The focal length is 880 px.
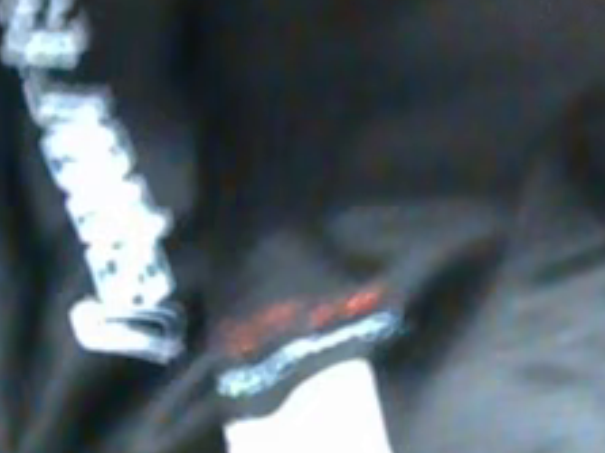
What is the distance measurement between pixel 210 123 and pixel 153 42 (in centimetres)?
1.4

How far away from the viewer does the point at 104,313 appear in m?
0.130

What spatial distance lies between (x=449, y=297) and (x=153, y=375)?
0.048 meters

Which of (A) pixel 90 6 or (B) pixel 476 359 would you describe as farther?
(B) pixel 476 359

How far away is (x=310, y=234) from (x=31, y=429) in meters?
0.050

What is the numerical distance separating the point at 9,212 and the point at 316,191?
0.143 feet

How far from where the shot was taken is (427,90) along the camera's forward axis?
13.3cm

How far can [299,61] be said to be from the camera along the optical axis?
12.7cm

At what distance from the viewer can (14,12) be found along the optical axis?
0.116 meters

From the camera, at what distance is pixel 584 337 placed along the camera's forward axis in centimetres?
15.3

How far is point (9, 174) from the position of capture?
0.122 metres

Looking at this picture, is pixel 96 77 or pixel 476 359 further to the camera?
pixel 476 359

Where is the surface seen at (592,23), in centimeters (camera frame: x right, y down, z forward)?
(4.6, -3.2, 13.7)

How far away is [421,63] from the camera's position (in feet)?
0.431

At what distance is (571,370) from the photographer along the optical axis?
6.12 inches

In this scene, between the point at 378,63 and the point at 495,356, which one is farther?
the point at 495,356

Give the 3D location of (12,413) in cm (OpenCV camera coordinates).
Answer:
(-4.2, 2.7, 13.1)

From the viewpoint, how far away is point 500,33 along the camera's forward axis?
0.133m

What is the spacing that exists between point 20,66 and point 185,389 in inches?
2.12

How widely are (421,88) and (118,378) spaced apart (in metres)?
0.063

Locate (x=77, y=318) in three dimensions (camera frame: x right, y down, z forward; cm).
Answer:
(-3.2, 1.3, 13.0)
